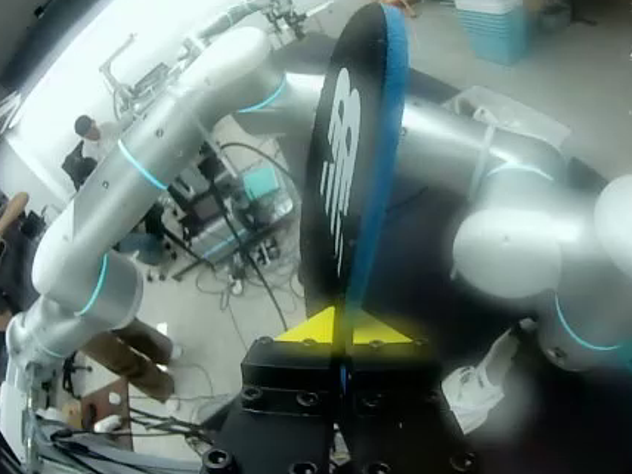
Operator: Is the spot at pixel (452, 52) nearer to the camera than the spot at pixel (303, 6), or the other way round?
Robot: The spot at pixel (452, 52).
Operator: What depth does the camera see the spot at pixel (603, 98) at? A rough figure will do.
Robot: 1.3 m.
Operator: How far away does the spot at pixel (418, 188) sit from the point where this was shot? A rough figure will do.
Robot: 0.8 m.
